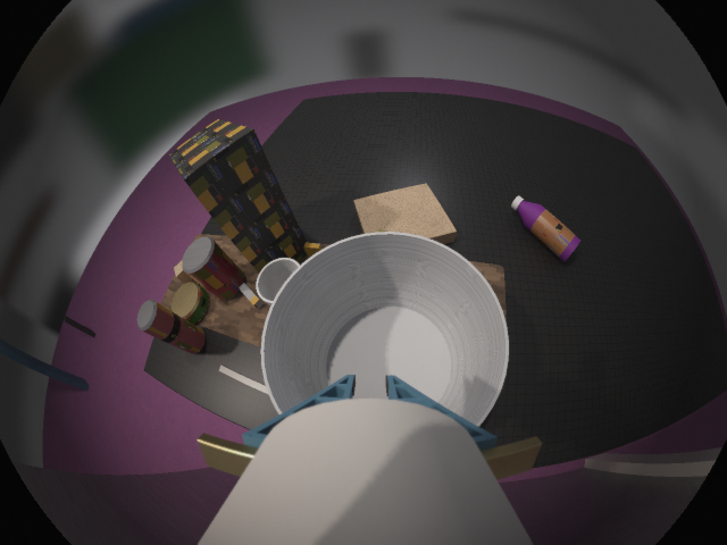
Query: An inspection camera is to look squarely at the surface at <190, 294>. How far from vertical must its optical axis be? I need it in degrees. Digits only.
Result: 0
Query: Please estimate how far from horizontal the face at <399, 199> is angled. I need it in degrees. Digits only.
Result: 0
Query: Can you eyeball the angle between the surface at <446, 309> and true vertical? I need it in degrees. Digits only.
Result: 11
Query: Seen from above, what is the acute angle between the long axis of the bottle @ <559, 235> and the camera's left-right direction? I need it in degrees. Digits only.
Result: 56
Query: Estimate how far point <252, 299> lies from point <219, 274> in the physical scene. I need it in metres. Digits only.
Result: 0.072
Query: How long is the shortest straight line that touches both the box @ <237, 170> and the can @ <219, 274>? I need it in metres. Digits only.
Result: 0.024
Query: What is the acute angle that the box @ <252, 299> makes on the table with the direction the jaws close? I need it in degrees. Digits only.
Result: 39
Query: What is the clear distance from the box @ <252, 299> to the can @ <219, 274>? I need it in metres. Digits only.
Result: 0.008
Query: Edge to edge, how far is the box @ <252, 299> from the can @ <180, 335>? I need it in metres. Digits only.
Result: 0.111
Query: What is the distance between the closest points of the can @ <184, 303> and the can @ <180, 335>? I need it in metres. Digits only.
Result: 0.009
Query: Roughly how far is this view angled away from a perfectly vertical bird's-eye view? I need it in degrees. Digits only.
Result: 31
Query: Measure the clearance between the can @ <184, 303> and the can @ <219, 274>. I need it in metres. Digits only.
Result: 0.016
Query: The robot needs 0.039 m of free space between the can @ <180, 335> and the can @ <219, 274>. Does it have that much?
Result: yes
